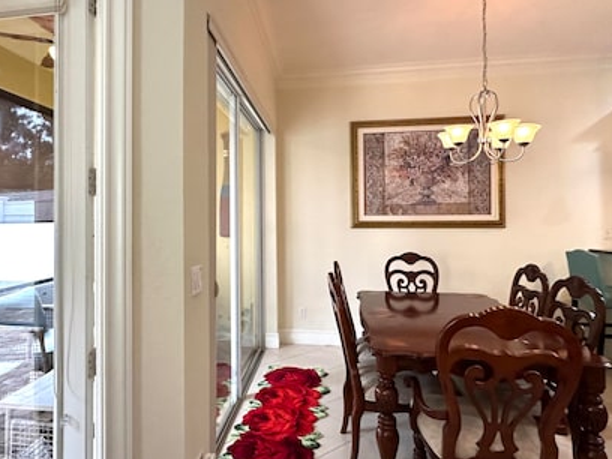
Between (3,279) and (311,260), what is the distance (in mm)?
3163

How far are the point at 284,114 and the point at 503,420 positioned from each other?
3.49 meters

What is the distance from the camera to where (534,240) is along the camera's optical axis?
4.23 meters

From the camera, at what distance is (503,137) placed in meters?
2.79

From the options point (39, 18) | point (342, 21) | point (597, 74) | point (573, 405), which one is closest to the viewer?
point (39, 18)

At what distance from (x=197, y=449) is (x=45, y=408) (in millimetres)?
594

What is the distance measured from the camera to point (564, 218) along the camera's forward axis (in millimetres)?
4237

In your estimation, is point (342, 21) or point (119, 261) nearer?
point (119, 261)

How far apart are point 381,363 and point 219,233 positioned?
4.56ft

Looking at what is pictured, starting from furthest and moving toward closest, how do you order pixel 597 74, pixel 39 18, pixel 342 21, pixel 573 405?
pixel 597 74, pixel 342 21, pixel 573 405, pixel 39 18

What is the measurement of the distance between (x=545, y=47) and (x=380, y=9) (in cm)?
184

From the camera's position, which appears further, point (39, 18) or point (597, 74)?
point (597, 74)

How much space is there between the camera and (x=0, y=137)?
4.59 ft

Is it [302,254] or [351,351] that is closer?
[351,351]

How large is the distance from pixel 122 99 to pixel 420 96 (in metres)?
3.59

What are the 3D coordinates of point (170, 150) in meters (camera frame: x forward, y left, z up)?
(1.35, 0.48, 0.28)

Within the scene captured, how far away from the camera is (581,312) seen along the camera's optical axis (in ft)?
6.90

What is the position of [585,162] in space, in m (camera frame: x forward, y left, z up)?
(4.22, -2.66, 0.66)

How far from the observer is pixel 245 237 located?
11.9 feet

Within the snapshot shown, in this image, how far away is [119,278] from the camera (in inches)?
50.3

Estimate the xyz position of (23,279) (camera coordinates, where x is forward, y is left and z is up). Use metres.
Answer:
(1.41, 1.07, -0.19)

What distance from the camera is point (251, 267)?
3879 mm

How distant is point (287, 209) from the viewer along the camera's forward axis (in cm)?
437
